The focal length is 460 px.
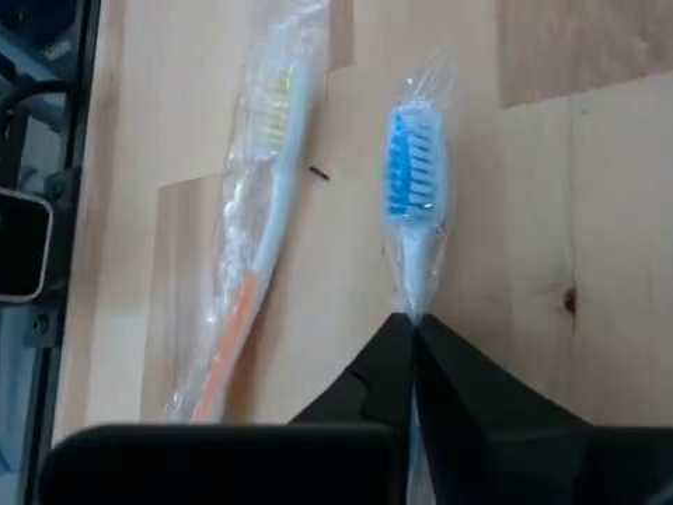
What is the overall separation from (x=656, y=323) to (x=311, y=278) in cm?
8.7

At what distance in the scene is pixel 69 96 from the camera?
9.04 inches

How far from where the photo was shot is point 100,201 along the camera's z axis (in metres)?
0.201

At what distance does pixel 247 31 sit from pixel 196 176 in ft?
0.182

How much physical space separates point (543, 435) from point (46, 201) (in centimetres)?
21.5

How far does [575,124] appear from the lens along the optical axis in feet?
0.333

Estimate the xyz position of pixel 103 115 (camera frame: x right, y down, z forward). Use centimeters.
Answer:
(-10.4, -6.1, 21.1)

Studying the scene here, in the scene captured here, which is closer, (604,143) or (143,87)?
(604,143)

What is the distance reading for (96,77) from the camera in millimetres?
219

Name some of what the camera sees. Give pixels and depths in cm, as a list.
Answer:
- crinkly-wrapped blue-bristled toothbrush [412,167]: 11.2 cm

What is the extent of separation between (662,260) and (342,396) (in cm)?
7.2

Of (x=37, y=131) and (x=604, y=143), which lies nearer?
(x=604, y=143)

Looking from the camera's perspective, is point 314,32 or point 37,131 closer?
point 314,32

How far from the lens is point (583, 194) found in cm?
9.8

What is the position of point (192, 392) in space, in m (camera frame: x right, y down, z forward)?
(-0.047, 0.046, 0.154)

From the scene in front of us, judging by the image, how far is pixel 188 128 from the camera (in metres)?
0.177

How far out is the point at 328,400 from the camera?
0.211 feet

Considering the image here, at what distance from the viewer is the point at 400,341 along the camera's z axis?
0.087 metres
